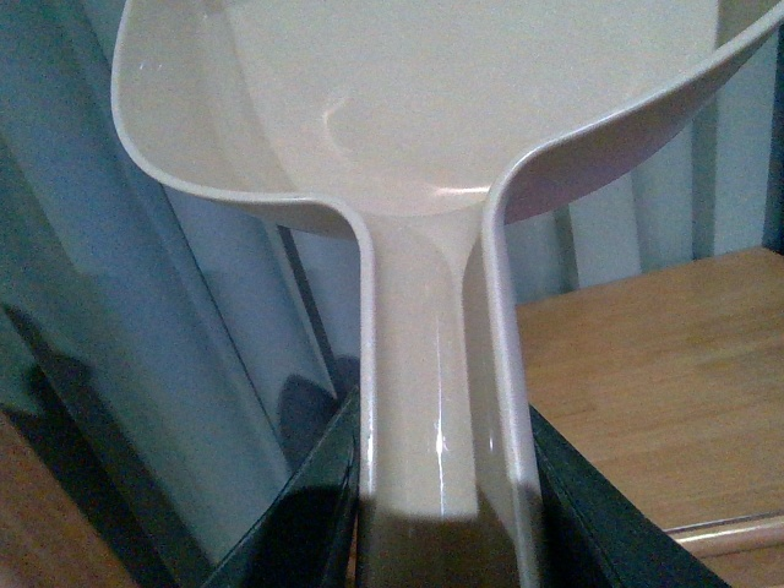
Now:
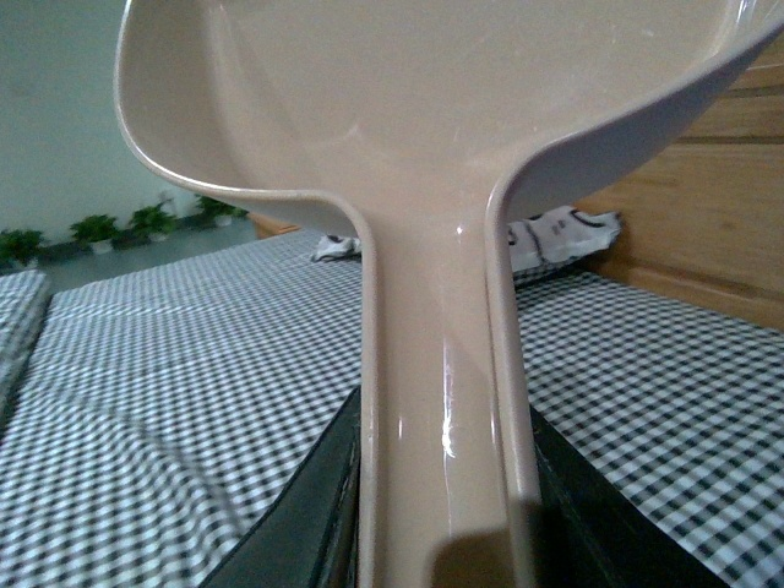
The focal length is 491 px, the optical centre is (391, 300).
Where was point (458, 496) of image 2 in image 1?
moved
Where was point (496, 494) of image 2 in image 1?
moved
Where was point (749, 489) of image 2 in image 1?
out of view
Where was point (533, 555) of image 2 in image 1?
on the gripper
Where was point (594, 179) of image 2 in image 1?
on the gripper
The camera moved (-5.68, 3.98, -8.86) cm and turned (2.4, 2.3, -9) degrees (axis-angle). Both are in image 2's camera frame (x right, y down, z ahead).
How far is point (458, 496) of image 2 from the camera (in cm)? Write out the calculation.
In image 1: it moved, so can't triangulate
Estimated depth ≈ 7.7 cm
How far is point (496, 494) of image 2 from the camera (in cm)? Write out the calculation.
In image 1: it moved, so can't triangulate
Estimated depth ≈ 7.6 cm
